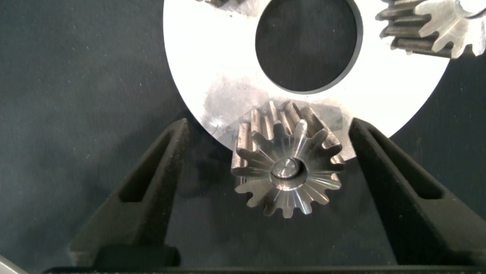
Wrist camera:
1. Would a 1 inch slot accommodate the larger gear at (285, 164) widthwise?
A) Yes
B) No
B) No
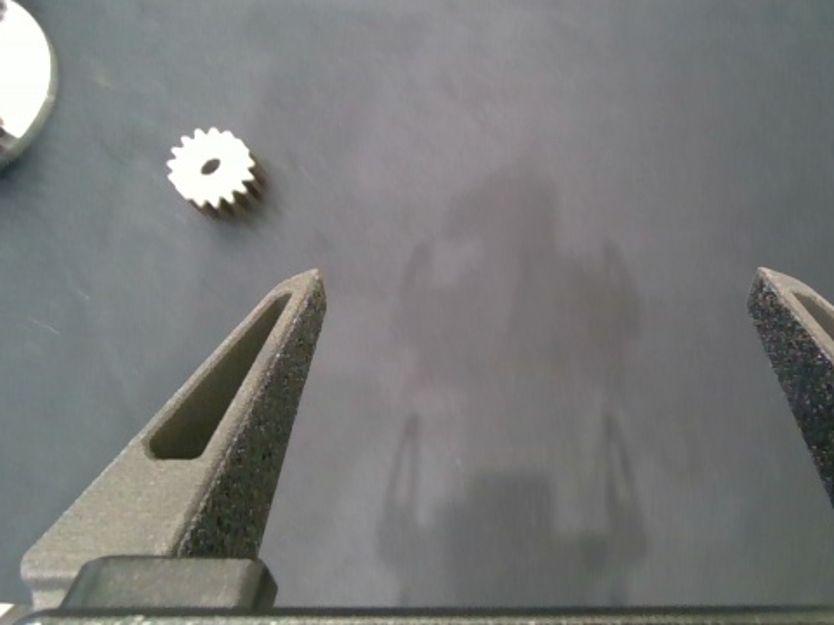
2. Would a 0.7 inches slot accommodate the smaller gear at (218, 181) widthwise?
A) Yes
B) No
B) No
